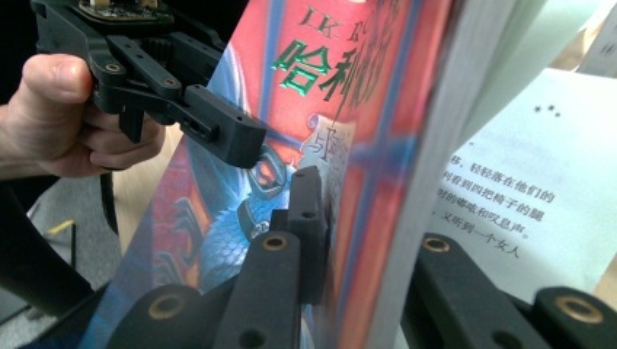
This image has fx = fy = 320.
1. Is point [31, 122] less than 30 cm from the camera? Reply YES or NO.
YES
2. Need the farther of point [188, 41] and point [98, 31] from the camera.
point [188, 41]
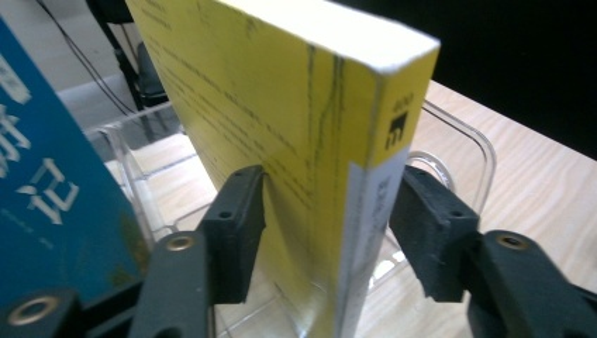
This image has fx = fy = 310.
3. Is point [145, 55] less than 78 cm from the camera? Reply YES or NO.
NO
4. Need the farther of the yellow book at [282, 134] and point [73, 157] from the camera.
point [73, 157]
